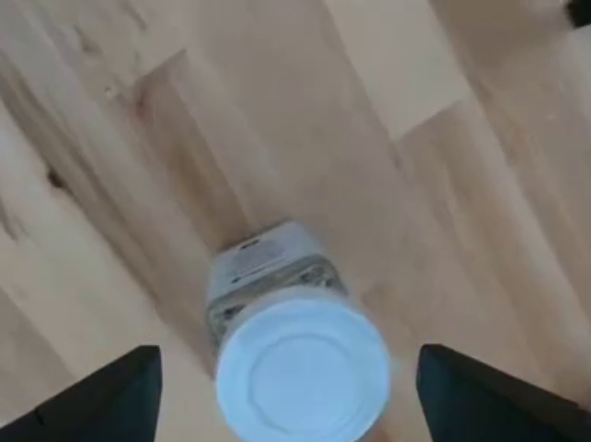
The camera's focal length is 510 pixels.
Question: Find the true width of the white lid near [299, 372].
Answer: about 4.4 centimetres

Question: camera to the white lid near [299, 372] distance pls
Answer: about 12.8 centimetres

